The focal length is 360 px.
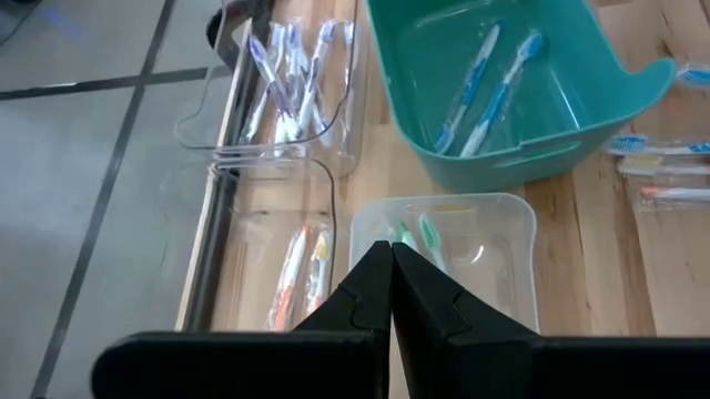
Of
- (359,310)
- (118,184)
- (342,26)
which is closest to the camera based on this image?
(359,310)

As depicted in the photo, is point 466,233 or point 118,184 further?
point 118,184

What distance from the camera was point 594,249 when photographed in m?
0.317

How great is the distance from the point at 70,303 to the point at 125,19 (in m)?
1.690

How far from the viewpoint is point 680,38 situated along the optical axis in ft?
1.182

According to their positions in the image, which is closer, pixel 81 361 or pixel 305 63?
pixel 305 63

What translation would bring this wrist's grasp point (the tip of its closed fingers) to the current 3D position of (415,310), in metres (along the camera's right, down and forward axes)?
(0.002, 0.003, -0.036)

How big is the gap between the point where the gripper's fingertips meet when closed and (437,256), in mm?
210

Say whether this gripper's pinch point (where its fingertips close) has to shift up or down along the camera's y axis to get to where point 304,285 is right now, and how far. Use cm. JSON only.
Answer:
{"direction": "down", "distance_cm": 6.6}

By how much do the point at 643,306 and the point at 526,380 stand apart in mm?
346

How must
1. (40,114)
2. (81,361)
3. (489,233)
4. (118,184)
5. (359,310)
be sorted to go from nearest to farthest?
(359,310) < (489,233) < (81,361) < (118,184) < (40,114)

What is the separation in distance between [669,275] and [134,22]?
2690mm

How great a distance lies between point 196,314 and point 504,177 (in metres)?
0.335

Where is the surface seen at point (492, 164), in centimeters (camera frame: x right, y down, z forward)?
(9.9, -2.8, 26.3)

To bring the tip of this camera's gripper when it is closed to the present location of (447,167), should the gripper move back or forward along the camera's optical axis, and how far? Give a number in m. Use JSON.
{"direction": "forward", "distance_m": 0.156}

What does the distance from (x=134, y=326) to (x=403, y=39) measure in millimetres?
1529

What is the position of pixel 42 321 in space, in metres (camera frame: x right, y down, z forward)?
(-1.367, 0.518, 1.544)

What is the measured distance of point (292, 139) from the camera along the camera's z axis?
423mm

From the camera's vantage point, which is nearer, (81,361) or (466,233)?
(466,233)

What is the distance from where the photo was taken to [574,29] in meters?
0.334

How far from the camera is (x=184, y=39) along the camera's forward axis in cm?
196.2

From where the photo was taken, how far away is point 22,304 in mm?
1608

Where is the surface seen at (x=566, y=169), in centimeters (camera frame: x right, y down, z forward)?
(18.8, -3.1, 32.2)

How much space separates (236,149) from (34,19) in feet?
10.494

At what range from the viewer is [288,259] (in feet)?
1.255

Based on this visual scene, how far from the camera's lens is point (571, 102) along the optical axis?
1.181ft

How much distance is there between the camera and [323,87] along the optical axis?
44.6 centimetres
